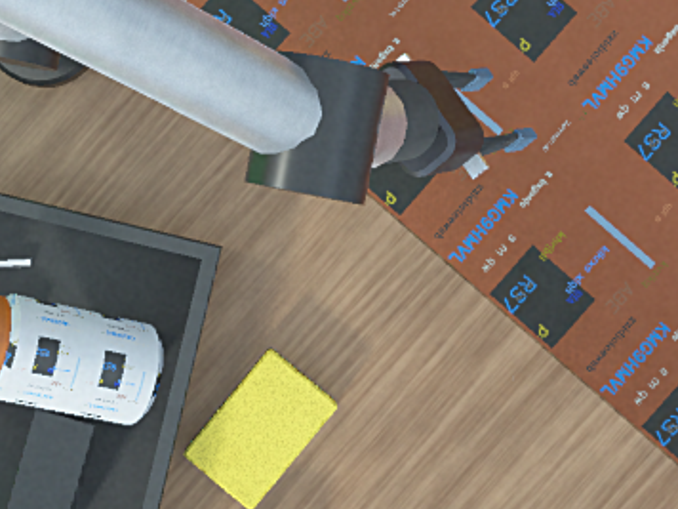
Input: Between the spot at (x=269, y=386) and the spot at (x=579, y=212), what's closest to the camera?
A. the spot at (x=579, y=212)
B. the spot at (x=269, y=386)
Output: B. the spot at (x=269, y=386)
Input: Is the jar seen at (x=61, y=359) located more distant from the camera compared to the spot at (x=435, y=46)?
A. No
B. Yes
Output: A. No
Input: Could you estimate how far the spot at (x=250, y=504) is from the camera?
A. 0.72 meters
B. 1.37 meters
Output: B. 1.37 meters
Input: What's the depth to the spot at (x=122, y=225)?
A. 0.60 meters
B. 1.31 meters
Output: B. 1.31 meters
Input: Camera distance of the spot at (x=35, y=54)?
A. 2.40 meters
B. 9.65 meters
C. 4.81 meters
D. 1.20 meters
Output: D. 1.20 meters
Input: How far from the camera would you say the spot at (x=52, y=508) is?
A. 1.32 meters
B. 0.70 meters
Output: A. 1.32 meters
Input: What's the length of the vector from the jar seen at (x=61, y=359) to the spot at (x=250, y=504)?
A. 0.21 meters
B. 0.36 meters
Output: A. 0.21 meters
